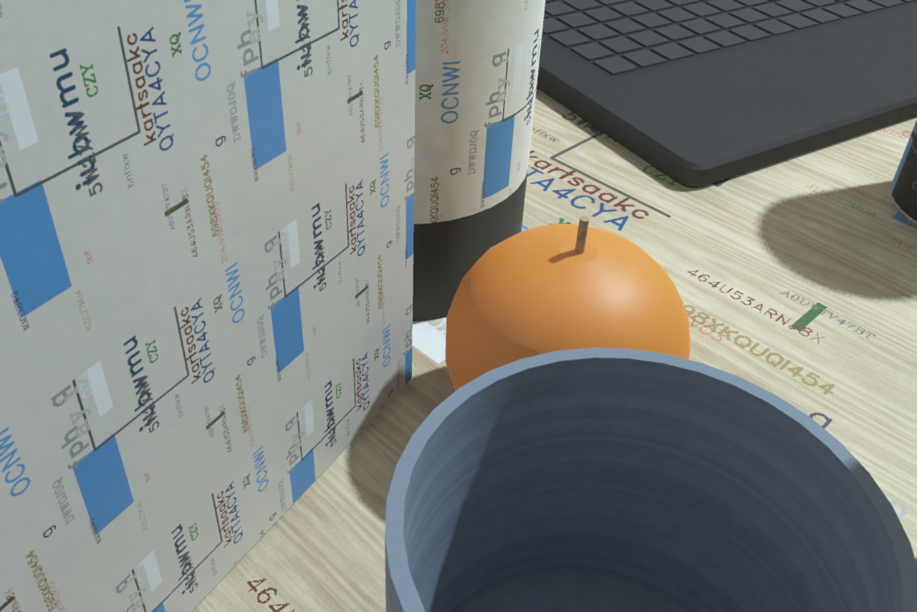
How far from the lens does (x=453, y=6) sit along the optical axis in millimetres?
242

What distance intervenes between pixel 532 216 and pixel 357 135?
0.536 feet

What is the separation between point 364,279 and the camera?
0.235m

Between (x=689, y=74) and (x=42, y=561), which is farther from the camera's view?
(x=689, y=74)

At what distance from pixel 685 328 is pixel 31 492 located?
0.527ft

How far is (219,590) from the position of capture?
0.224 meters

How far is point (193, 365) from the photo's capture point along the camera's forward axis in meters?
0.185

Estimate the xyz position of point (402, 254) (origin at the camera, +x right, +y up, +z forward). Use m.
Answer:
(-0.015, 0.014, 0.249)

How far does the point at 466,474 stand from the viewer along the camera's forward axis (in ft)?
0.608

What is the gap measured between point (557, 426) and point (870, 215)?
0.801ft

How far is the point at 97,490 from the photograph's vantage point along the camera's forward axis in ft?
0.564

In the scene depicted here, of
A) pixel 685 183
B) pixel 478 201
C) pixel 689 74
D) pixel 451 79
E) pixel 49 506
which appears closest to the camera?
pixel 49 506

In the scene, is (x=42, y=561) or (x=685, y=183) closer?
(x=42, y=561)

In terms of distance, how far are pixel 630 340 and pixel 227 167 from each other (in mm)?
106

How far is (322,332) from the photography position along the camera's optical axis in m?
0.226

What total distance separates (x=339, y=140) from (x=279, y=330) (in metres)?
0.046

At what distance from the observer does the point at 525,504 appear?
206mm

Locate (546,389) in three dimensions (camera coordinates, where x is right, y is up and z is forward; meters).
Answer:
(0.018, -0.017, 0.184)

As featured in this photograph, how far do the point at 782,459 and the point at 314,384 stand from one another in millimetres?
115

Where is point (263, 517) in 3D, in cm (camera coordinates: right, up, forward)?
(-5.0, -5.5, 23.3)

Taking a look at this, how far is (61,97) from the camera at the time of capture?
0.439ft

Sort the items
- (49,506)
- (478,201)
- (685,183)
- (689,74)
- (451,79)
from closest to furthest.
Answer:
(49,506), (451,79), (478,201), (685,183), (689,74)

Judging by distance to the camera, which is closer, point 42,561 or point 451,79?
point 42,561
